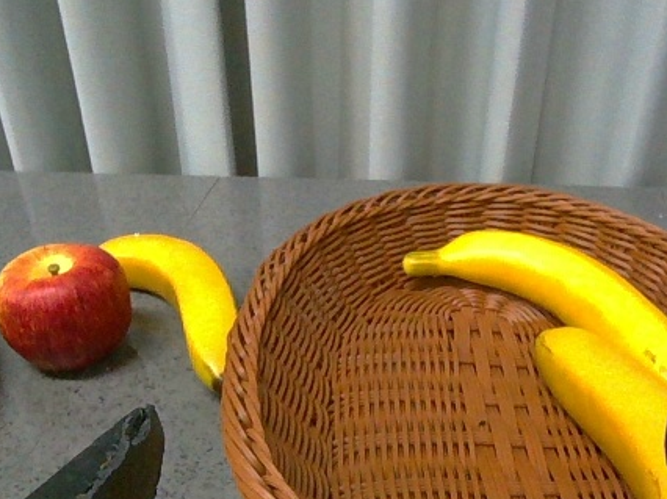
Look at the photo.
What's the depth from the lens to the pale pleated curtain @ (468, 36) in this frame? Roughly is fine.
60 centimetres.

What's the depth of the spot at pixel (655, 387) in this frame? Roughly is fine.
27 centimetres.

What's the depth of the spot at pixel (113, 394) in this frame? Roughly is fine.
34 centimetres.

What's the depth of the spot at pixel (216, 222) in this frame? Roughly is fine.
54 centimetres.

